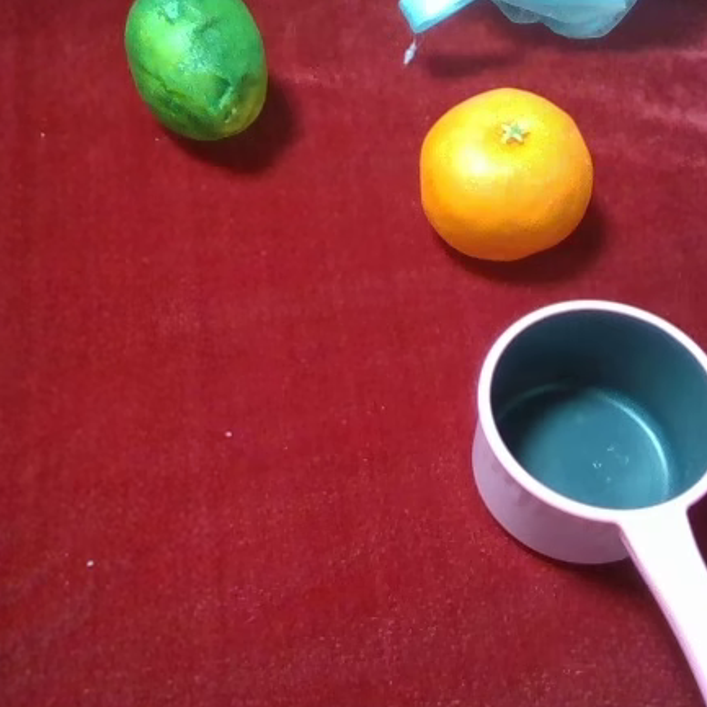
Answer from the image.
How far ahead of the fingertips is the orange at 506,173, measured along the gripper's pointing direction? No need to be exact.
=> Something like 30cm.
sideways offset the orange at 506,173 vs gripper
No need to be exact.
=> Looks like 7cm to the right.
